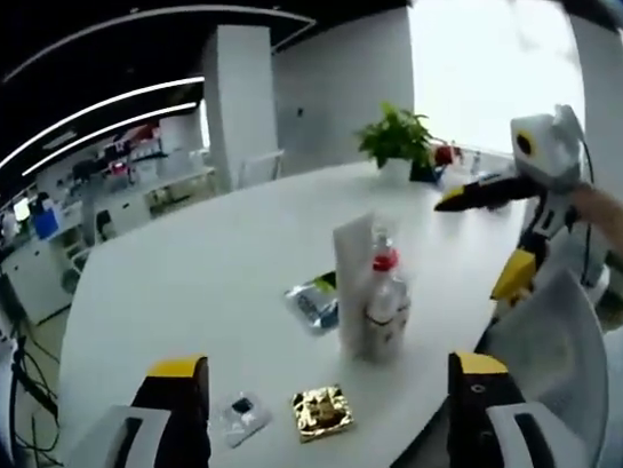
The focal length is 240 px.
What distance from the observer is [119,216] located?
1701 mm

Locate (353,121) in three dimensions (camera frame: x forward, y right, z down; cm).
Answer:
(254.0, 46.9, -128.6)

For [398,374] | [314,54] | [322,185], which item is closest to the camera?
[398,374]

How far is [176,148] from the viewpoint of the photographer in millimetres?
4484

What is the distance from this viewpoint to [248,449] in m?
0.176

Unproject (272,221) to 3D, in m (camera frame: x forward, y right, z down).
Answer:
(0.739, -0.119, -0.039)

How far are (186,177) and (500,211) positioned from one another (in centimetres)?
245.1

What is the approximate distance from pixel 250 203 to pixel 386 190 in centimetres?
55.6

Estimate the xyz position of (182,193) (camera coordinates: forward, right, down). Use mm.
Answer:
(3958, -2356, -769)

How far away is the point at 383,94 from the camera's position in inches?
85.11

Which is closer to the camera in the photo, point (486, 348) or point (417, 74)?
point (486, 348)

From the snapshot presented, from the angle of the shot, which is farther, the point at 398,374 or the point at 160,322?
the point at 160,322

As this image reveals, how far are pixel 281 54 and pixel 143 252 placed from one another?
3320 mm

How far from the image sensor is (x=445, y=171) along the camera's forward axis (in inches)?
29.50

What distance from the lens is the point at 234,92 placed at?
2.255 meters

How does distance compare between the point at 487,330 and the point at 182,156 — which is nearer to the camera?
the point at 487,330

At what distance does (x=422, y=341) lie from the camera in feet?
0.957

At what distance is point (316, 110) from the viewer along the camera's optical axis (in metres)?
2.788

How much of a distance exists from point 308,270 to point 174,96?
556.6 centimetres

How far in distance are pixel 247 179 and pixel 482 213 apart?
112.5cm

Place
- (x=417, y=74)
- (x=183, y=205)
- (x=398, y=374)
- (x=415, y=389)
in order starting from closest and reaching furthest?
(x=415, y=389), (x=398, y=374), (x=417, y=74), (x=183, y=205)

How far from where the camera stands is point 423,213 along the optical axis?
2.365 ft

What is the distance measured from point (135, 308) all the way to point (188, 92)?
5.537m
